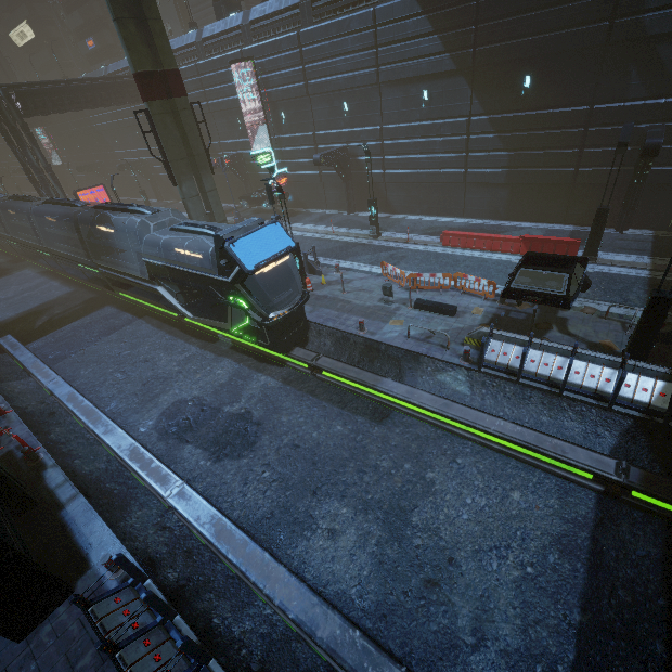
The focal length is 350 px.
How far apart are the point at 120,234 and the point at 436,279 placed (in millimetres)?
15927

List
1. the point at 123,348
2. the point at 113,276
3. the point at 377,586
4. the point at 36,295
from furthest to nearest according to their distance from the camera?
1. the point at 36,295
2. the point at 113,276
3. the point at 123,348
4. the point at 377,586

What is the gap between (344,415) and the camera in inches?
488

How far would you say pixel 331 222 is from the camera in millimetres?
27391

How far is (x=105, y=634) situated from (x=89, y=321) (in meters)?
19.9

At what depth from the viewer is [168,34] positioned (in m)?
46.6

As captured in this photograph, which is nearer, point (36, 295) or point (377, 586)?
point (377, 586)

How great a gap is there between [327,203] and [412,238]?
36.3 ft

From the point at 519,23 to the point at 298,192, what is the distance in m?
19.1

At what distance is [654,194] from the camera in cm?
1770

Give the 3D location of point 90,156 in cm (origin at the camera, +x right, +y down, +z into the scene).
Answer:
(-3549, -2592, 5069)

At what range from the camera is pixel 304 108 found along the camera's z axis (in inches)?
1055

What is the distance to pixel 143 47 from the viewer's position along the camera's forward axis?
15.5 metres

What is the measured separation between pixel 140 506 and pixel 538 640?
34.6 ft

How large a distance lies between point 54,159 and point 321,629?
76.7 metres

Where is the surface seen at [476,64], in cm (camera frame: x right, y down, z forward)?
(767, -1480, 1902)

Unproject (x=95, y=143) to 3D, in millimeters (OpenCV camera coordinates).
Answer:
(-33002, -26434, 48213)

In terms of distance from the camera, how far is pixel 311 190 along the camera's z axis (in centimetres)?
3052

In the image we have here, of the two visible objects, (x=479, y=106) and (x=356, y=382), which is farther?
(x=479, y=106)

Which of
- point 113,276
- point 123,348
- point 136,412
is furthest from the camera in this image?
point 113,276

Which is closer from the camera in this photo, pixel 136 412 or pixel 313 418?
pixel 313 418

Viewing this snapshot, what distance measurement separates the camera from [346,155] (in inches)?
1026

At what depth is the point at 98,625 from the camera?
21.6ft
